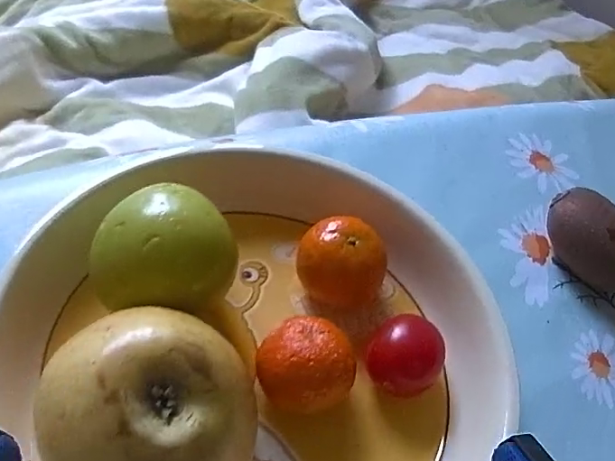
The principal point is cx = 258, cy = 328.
Operator: How many inches is the yellow apple from the camera along each axis? The axes are x forward, y right, z down; give signed x, y, z.
Robot: [5.8, -1.2, 1.5]
